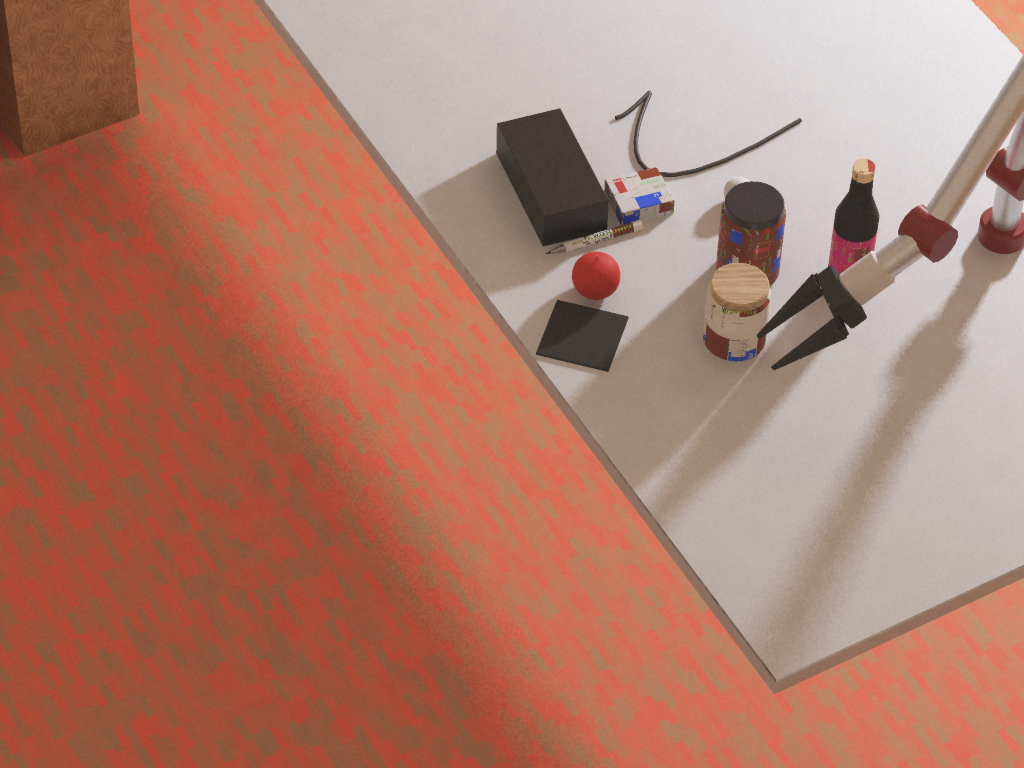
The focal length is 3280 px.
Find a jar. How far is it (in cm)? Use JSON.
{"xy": [752, 228], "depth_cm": 442.6}
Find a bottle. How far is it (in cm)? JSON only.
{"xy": [855, 219], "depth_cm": 440.5}
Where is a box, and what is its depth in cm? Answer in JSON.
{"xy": [639, 196], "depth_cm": 460.1}
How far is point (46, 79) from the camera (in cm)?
576.2
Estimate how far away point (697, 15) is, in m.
4.888
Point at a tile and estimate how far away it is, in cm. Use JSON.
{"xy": [582, 335], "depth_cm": 445.9}
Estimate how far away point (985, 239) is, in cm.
457.2
